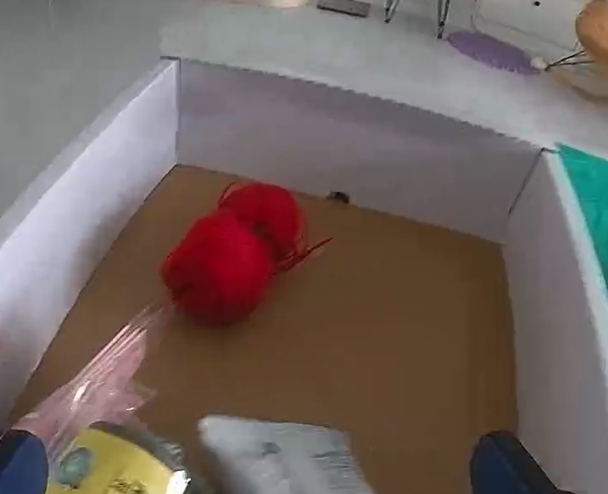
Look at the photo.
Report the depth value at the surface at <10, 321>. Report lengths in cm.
22.8 centimetres
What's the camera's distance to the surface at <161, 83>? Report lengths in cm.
35.2 centimetres
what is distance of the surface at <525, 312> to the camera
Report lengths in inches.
12.7 inches
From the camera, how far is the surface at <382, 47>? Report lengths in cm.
226.7 centimetres
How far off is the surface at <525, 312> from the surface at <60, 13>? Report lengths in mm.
2725 millimetres
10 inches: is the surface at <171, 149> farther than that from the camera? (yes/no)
yes
